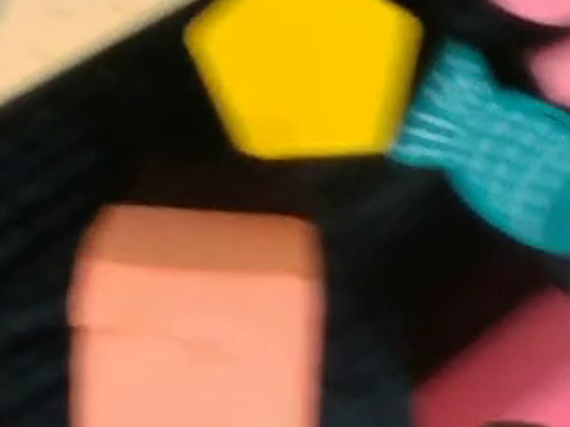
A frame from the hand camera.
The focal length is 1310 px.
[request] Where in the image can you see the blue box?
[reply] I can't tell, because I don't see any blue box.
[request] Give me the depth of the teal fish. (in cm) Round it. Tell me briefly.
[reply] The teal fish sits 23 cm from the camera.
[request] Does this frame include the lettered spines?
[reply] No.
